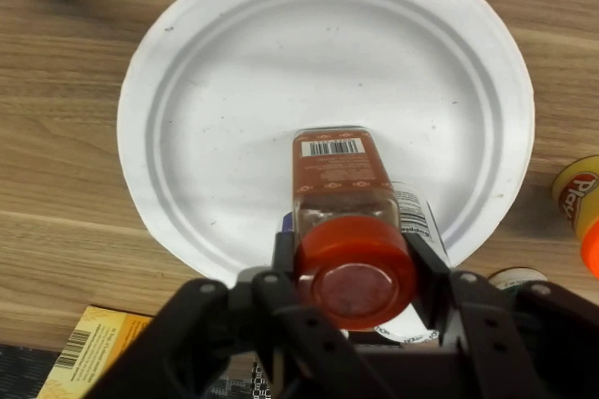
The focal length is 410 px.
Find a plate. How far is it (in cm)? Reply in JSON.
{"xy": [233, 166], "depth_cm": 24.7}
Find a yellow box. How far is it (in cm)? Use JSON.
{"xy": [89, 354], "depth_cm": 30.6}
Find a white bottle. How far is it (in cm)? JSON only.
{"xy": [412, 207], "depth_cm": 20.9}
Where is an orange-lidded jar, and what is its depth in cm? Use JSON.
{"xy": [598, 216], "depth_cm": 19.2}
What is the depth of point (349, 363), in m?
0.081
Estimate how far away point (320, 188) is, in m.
0.166
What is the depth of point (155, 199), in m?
0.248
